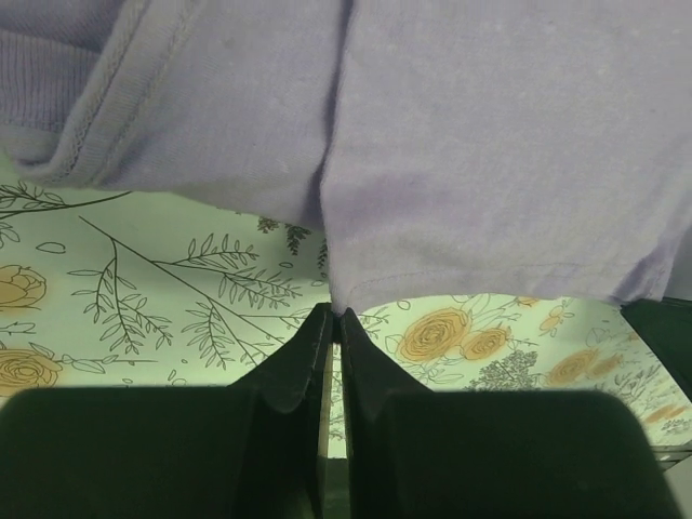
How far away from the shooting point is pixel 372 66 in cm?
11.0

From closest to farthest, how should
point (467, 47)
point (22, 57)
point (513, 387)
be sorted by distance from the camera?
point (22, 57), point (467, 47), point (513, 387)

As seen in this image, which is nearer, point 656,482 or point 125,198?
point 656,482

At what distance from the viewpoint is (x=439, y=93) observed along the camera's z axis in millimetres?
120

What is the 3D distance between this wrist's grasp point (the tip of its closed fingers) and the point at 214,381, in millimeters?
69

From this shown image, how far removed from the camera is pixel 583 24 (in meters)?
0.120

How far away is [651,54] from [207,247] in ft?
0.510

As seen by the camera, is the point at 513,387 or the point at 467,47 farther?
the point at 513,387

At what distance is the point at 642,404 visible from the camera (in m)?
0.413

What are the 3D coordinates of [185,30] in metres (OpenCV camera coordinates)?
(-0.030, -0.046, 0.083)

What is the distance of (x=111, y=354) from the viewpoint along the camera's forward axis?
15.4 cm

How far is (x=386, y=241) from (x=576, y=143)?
7.6 cm

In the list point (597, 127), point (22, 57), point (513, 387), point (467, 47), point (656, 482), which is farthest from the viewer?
point (513, 387)

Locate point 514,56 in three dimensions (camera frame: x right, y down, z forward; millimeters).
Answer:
(50, -59, 120)

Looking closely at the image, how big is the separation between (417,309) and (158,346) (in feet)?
0.363

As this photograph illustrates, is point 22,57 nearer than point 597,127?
Yes

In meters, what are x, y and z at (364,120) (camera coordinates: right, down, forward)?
(0.008, -0.040, 0.119)

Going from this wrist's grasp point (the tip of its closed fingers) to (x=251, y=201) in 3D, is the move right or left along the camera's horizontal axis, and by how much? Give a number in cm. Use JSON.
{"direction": "left", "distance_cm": 2.4}

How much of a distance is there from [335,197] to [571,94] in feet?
0.272

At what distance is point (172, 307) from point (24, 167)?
0.233 feet

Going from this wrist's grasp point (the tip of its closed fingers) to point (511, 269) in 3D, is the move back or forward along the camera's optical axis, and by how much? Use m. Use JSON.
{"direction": "forward", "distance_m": 0.030}

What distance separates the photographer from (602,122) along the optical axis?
14.6 cm

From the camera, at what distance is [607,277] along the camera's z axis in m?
0.206

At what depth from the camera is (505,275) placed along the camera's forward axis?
0.598 feet

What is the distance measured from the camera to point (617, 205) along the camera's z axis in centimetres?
17.5

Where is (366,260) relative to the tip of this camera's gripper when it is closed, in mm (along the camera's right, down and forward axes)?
(12, -19, 3)

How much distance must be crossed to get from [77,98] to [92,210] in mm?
35
